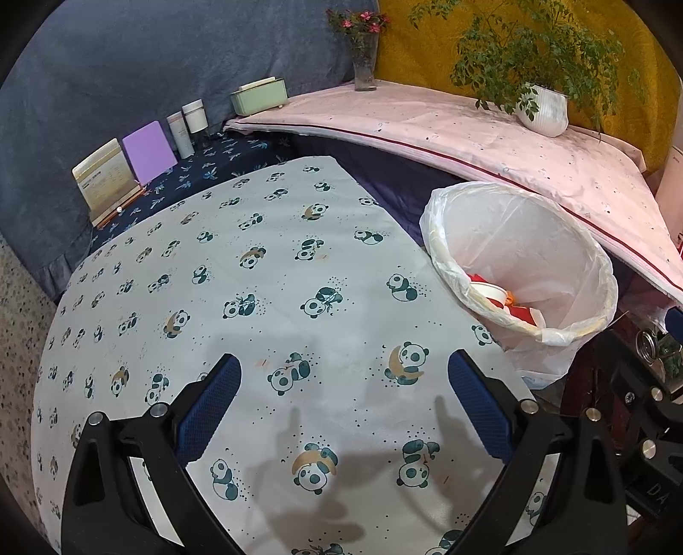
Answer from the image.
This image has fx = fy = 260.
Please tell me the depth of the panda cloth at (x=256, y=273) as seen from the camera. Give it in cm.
27.0 cm or so.
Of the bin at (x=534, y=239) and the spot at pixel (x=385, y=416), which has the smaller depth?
The closer one is the spot at pixel (x=385, y=416).
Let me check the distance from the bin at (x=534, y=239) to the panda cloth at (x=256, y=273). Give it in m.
My estimate is 0.396 m.
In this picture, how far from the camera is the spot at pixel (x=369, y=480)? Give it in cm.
It's 13.1 cm away.
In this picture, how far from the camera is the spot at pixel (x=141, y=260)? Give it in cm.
Its depth is about 33.0 cm.
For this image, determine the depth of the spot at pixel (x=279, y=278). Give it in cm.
Maybe 26.0 cm.
